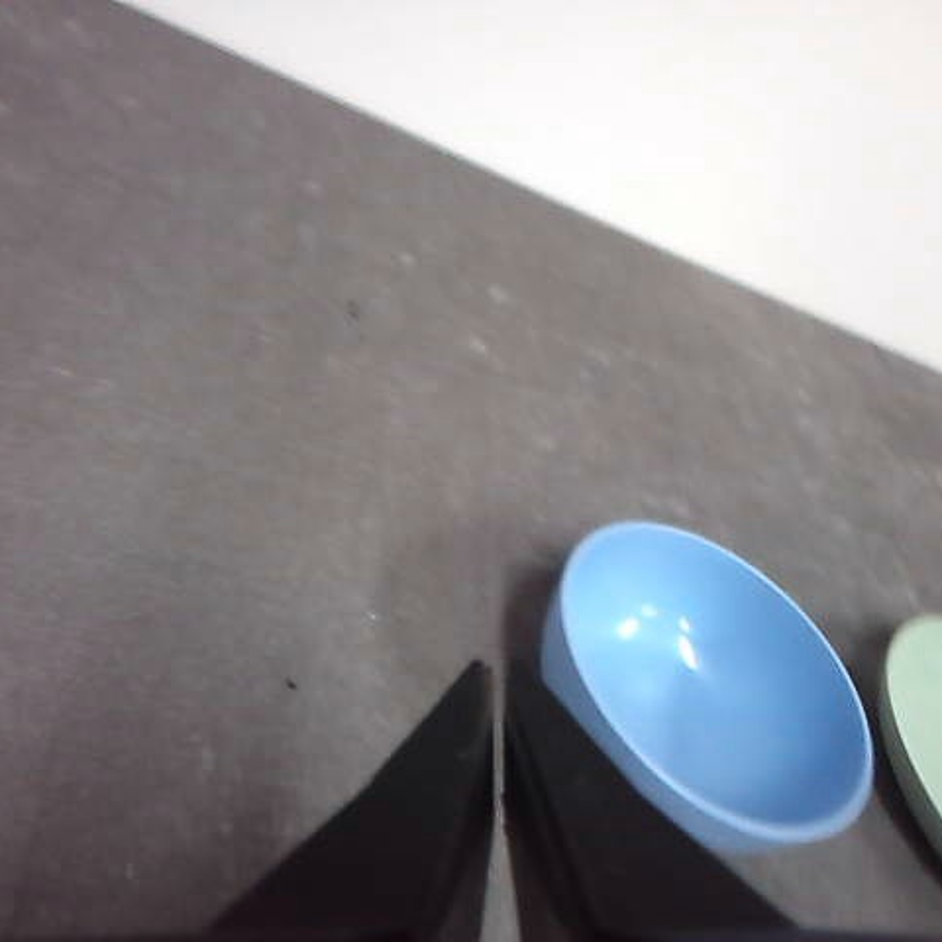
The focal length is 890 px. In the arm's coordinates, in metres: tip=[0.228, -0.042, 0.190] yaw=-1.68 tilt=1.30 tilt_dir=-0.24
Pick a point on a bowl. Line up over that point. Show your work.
Bowl: pixel (705, 683)
Where the gripper would land: below the picture
Error right in the picture ~ 0.167 m
Error up in the picture ~ 0.168 m
Picture right, in the arm's axes = (cos(yaw), sin(yaw)) = (cos(-1.68), sin(-1.68)) = (-0.109, -0.994)
Picture up, in the arm's axes = (-sin(yaw), cos(yaw)) = (0.994, -0.109)
Move = error right * picture right + error up * picture up = 0.167 * (-0.109, -0.994) + 0.168 * (0.994, -0.109) = (0.149, -0.184) m
Target = tip + move = (0.228, -0.042) + (0.149, -0.184) = (0.377, -0.226) m
Distance to move = sqrt(0.149**2 + (-0.184)**2) = 0.237 m
Already lined up (within 0.02 m)? 0.237 >= 0.02, so no
